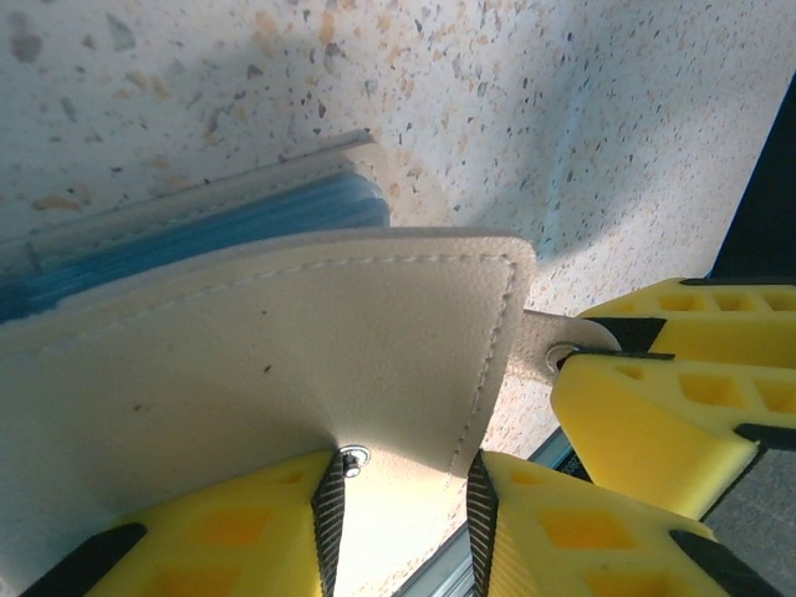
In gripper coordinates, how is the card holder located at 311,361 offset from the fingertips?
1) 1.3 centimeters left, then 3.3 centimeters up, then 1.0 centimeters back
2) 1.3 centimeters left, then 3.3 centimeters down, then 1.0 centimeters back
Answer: 1
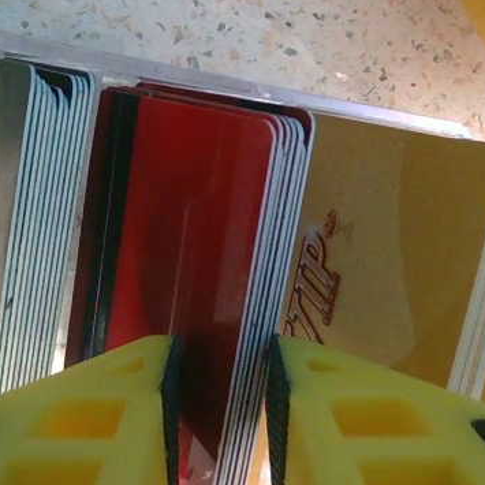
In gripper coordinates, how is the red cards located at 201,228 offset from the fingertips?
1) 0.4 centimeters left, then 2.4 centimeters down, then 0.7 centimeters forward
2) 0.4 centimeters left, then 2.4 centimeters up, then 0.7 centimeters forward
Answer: 2
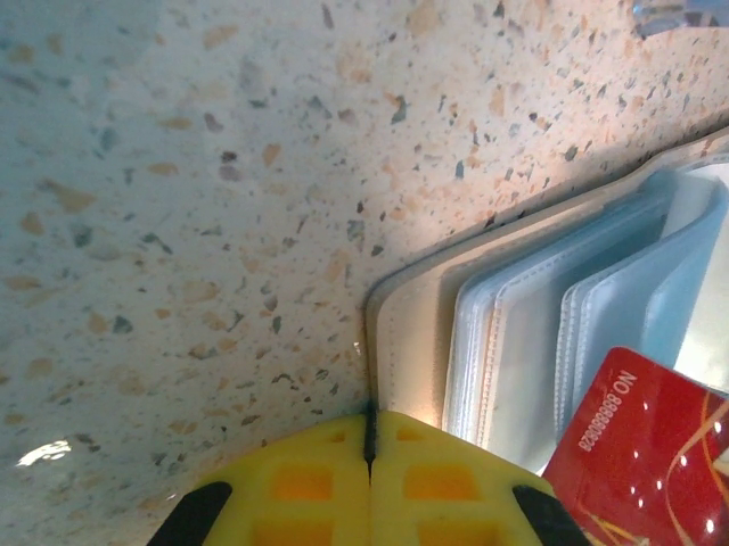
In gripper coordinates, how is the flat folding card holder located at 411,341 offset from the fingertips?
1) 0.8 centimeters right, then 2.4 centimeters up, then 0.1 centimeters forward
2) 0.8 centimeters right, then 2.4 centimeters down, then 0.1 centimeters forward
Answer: 1
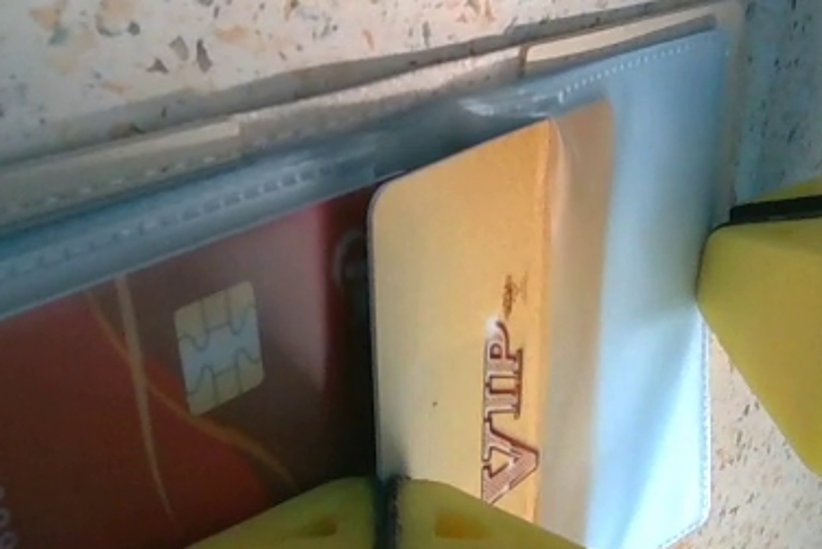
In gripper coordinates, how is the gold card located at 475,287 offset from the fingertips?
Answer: 1.0 centimeters right, then 2.0 centimeters up, then 1.9 centimeters forward
